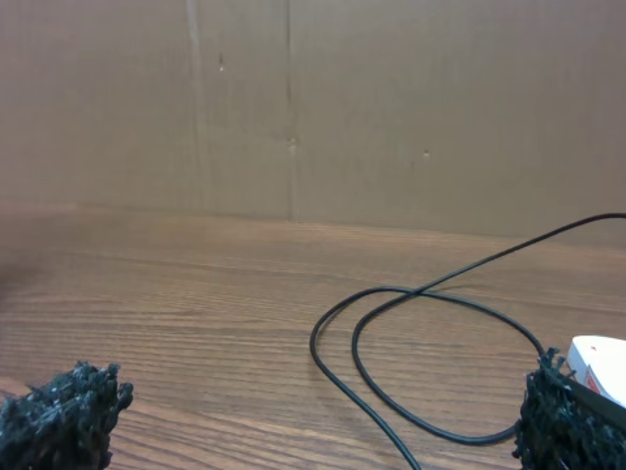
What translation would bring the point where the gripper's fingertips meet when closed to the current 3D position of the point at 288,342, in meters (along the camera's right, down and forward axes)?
(-0.024, 0.066, 0.303)

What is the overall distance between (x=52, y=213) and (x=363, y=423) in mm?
629

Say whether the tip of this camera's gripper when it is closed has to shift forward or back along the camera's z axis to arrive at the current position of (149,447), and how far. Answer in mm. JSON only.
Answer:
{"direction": "forward", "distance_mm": 204}

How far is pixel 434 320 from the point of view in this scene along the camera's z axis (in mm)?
426

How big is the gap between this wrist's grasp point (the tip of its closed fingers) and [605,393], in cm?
27.0

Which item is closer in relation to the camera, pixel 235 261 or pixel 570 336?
pixel 570 336

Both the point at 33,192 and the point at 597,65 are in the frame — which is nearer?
the point at 597,65

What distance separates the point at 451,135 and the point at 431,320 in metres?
0.269

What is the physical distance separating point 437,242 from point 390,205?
0.087m

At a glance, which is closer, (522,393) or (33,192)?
(522,393)

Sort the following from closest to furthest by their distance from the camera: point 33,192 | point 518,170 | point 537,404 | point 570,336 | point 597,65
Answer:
point 537,404 → point 570,336 → point 597,65 → point 518,170 → point 33,192

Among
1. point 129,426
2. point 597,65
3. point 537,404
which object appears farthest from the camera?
point 597,65

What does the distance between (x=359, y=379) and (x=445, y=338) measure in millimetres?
101

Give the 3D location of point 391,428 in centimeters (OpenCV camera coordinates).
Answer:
(5.8, 14.3, 31.0)

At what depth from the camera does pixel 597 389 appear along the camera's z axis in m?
0.284

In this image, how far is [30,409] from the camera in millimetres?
71

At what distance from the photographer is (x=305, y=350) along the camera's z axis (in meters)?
0.388

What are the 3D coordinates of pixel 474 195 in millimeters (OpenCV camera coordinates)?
(227, -56, 589)

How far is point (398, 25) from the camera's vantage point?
528mm

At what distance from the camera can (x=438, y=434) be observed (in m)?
0.302

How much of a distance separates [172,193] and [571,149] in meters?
0.586

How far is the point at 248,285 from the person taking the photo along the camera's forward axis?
0.492 metres

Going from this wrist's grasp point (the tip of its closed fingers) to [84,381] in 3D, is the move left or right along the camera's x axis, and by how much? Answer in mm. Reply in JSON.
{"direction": "left", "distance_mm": 47}

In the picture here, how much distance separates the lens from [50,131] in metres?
0.697

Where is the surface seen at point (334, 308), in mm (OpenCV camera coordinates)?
(23, 77, 443)

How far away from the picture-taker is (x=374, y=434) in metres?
0.304

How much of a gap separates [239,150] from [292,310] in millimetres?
297
